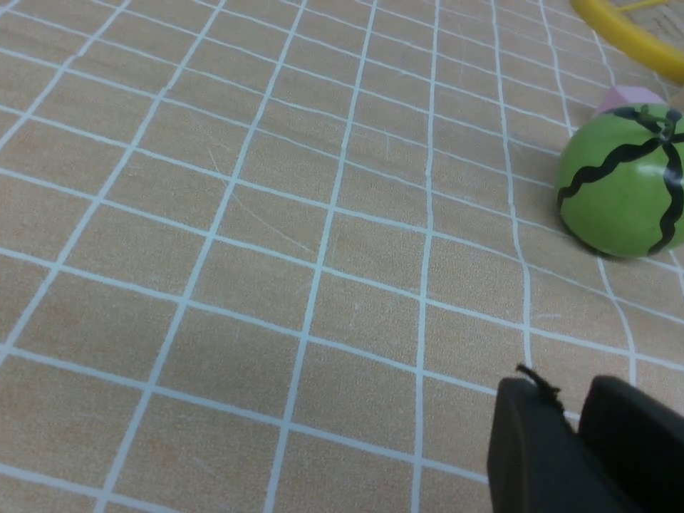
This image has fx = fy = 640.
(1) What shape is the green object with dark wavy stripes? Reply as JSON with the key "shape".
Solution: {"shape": "round"}
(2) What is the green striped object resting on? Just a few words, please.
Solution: a tan surface with a light grid pattern
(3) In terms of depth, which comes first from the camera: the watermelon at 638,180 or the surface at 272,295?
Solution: the surface at 272,295
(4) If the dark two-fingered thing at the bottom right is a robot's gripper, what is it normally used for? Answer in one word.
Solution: grasping
